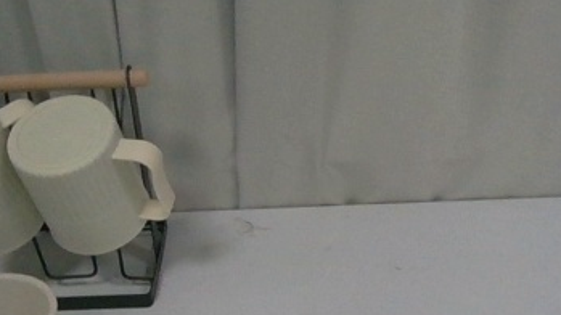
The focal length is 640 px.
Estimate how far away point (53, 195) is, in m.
0.436
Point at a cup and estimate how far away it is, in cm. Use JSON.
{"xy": [76, 164], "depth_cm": 42.0}
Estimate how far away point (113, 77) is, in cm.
48.8
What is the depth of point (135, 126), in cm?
51.5
